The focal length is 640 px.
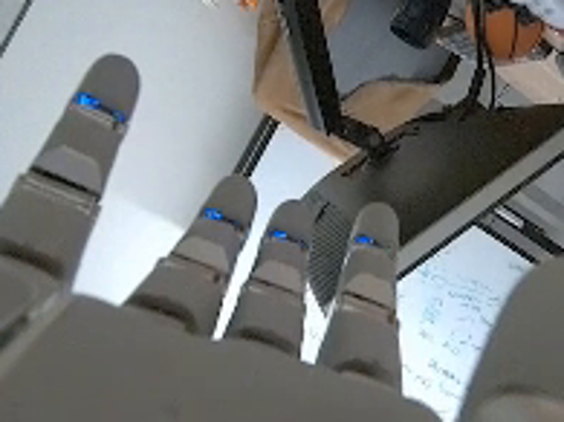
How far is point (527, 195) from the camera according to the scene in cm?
223.9

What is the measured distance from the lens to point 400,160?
878mm

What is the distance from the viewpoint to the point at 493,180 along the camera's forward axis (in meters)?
0.66

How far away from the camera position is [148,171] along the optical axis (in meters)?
2.34

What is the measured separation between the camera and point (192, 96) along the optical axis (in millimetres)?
2327

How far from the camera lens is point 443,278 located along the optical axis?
85.16 inches

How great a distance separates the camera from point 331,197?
926 mm
